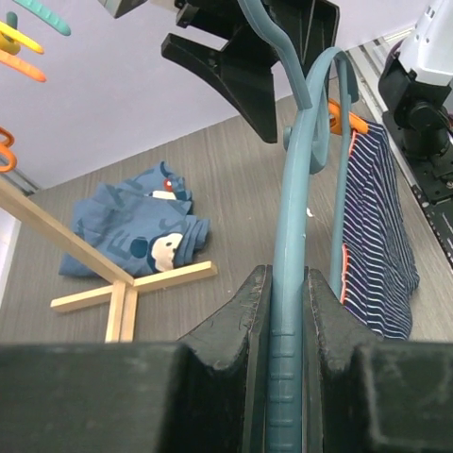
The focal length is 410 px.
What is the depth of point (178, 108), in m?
0.823
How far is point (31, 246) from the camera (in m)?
0.759
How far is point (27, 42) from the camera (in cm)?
26.3
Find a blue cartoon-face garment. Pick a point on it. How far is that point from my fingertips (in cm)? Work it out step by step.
Where the fingertips would meet: at (281, 278), depth ≈ 14.9 cm
Blue cartoon-face garment: at (159, 247), depth ≈ 61.4 cm
Forward = object depth - fingertip depth = 61.4 - 14.9 = 46.5 cm
Right of the fingertips ≈ -19.1 cm
Down from the fingertips ≈ 1.0 cm
Total distance = √(forward² + right² + down²) = √(46.5² + (-19.1)² + 1.0²) = 50.3 cm
